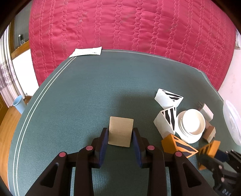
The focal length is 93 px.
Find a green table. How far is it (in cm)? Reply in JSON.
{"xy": [84, 96], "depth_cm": 18.1}
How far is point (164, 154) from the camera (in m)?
0.07
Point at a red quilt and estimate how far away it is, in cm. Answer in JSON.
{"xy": [128, 27], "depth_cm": 34.1}
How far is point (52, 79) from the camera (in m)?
0.22
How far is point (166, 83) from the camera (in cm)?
24.4
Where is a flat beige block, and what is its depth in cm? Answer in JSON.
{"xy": [121, 129], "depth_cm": 11.4}
